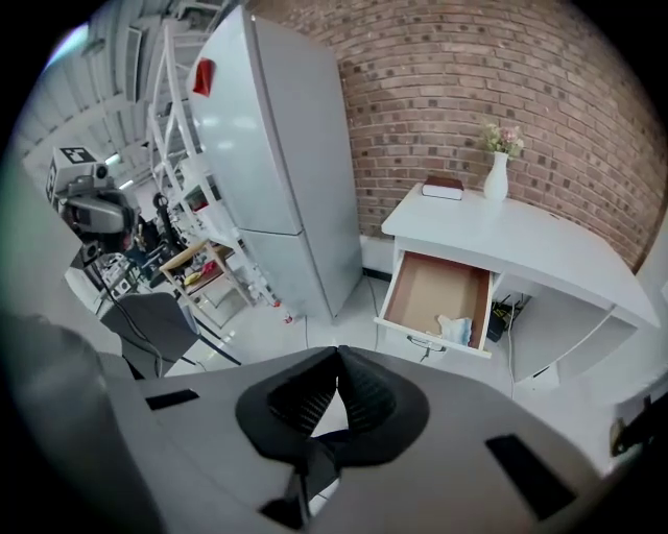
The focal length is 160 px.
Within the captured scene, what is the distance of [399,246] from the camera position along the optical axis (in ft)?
1.54

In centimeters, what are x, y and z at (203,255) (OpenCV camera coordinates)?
(-114.3, -9.2, 111.7)

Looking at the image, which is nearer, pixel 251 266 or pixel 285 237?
pixel 285 237

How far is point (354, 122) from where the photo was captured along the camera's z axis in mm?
742

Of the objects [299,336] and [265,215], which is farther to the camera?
[299,336]

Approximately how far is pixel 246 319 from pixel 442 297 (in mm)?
1388

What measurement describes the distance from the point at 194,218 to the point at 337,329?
5.753 feet

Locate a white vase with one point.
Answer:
(496, 175)

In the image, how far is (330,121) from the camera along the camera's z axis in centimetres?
59.4

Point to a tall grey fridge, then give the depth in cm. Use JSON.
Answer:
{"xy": [277, 156], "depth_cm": 43.7}

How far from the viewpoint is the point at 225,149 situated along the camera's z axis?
0.49m

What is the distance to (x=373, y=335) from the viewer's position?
992mm

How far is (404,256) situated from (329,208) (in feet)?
1.46

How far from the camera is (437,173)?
70.0 centimetres

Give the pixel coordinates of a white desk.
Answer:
(523, 244)

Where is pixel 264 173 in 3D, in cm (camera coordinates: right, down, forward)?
(-25.2, -32.7, 48.3)

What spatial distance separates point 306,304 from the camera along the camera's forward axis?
1.02 metres

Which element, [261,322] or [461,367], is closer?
[461,367]

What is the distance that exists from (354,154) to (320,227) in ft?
1.89

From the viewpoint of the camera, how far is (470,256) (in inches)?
13.61
